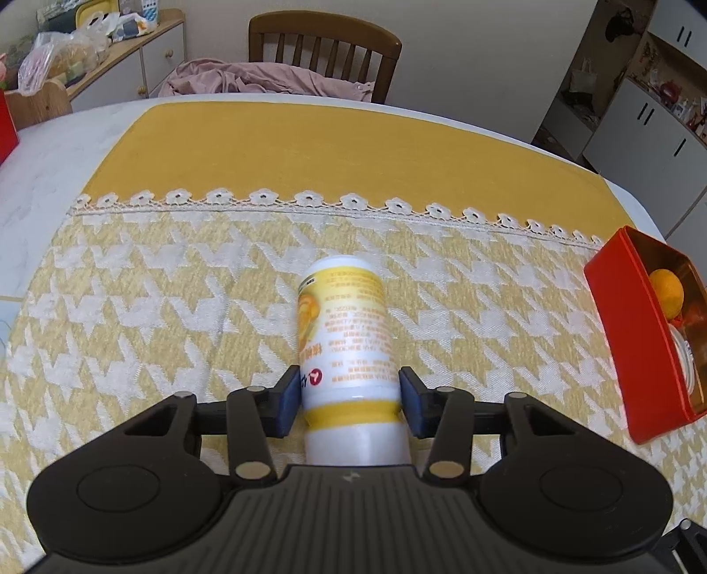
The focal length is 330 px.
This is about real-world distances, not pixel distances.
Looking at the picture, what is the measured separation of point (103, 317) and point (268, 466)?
0.575 feet

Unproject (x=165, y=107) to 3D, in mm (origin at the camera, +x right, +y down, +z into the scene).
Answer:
(-224, -226, 307)

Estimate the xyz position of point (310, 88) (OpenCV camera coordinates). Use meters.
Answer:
(-0.095, -0.494, 0.679)

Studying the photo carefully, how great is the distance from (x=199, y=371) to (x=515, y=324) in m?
0.207

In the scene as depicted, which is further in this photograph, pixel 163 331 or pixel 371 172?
pixel 371 172

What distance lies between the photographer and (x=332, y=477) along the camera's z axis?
0.056m

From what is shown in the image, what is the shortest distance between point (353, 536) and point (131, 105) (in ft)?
1.612

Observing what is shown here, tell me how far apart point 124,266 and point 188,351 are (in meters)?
0.085

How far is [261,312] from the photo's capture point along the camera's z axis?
0.619 feet

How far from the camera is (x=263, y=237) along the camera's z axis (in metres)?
0.218

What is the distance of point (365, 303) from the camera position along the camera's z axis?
153mm

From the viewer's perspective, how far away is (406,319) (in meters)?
0.202

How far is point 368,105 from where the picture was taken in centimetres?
35.7

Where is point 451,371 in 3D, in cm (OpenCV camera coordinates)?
(6.0, 4.6, 18.7)

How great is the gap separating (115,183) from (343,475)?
0.302 m

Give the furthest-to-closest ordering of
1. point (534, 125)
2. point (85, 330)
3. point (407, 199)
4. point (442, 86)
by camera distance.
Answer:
point (534, 125) > point (442, 86) > point (407, 199) > point (85, 330)

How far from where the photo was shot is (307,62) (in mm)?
800

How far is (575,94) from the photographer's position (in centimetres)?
196.1

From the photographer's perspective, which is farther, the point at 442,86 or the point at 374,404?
the point at 442,86

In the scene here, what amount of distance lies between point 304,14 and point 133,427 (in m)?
0.989

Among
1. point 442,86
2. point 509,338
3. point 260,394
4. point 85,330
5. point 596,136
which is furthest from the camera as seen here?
point 596,136

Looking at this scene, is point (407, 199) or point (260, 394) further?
point (407, 199)

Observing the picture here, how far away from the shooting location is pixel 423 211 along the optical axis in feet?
0.852
